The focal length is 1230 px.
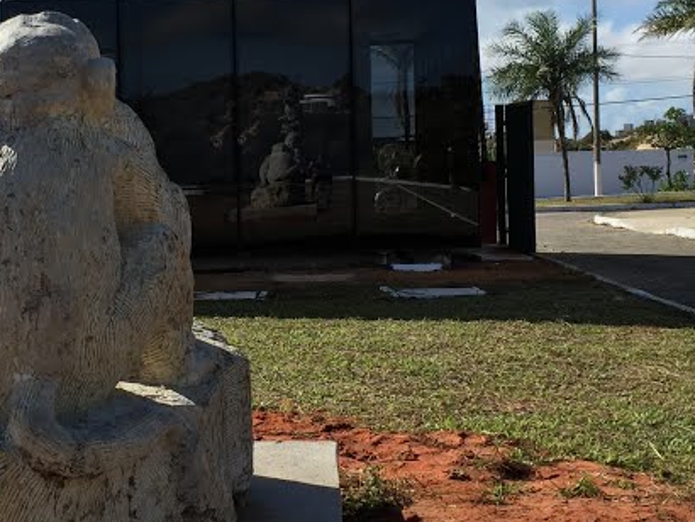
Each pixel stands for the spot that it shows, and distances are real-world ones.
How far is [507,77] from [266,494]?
38.6m

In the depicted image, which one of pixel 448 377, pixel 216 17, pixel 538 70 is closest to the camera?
pixel 448 377

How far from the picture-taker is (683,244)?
1959cm

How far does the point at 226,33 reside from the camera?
1528cm

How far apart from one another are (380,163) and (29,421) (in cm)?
1272

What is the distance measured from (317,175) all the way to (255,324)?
5525 millimetres

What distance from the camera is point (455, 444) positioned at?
5816mm

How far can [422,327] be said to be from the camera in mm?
9911

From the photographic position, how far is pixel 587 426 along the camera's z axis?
623cm

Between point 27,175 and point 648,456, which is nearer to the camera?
point 27,175

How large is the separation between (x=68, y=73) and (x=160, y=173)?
0.43 meters

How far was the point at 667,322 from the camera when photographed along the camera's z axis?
1010cm

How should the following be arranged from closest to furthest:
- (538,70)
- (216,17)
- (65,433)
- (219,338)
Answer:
(65,433) < (219,338) < (216,17) < (538,70)

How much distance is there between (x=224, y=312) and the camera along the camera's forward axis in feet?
36.0

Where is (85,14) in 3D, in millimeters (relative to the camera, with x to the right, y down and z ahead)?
(-3238, -3057, 14936)

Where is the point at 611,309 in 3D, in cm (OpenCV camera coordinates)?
(223, 40, 1097)

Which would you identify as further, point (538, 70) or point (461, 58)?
point (538, 70)

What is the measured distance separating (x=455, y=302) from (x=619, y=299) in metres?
1.50

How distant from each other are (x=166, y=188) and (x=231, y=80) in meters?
11.9

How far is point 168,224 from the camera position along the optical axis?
11.6 feet

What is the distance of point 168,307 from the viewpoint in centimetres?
344

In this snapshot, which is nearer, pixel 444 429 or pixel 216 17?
pixel 444 429

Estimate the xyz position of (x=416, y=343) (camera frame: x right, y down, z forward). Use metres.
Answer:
(0.48, 0.59, 9.09)
